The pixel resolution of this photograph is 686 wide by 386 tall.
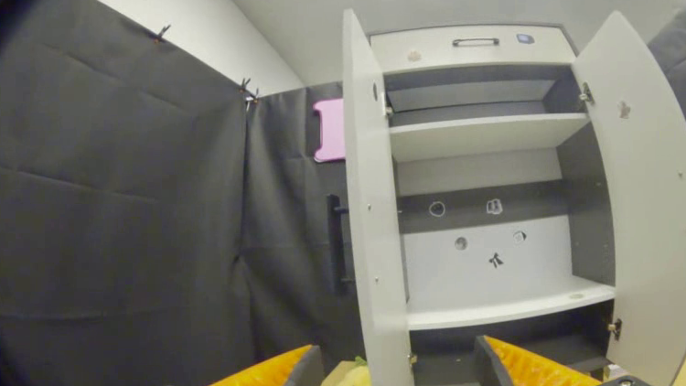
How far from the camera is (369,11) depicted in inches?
75.85

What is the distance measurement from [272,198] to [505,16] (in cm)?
228.5

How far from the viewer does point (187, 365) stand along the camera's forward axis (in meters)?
0.86

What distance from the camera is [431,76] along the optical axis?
2.095 ft

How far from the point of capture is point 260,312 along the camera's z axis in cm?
109.0

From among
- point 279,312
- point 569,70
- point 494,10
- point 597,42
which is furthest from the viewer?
point 494,10

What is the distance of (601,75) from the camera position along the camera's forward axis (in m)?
0.39

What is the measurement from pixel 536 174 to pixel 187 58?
1.60 metres

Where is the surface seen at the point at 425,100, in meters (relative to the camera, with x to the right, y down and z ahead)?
(0.225, -0.301, 0.764)

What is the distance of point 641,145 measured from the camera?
31.3 centimetres

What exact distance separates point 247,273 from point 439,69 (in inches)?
42.33

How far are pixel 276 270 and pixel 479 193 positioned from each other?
817 mm

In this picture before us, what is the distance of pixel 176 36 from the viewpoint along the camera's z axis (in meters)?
1.45

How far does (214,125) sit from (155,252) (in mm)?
728

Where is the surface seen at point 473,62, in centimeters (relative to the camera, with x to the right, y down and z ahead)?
(28.9, -35.2, 57.1)

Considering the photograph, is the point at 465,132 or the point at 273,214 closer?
the point at 465,132

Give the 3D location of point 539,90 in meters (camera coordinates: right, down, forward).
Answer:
(0.562, -0.358, 0.672)

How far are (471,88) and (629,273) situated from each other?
2.177ft

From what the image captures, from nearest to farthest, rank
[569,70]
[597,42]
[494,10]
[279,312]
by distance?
[597,42], [569,70], [279,312], [494,10]

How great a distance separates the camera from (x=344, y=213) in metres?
0.47

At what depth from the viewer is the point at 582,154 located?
569mm

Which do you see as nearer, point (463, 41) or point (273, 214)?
point (463, 41)

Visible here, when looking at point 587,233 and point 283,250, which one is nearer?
point 587,233
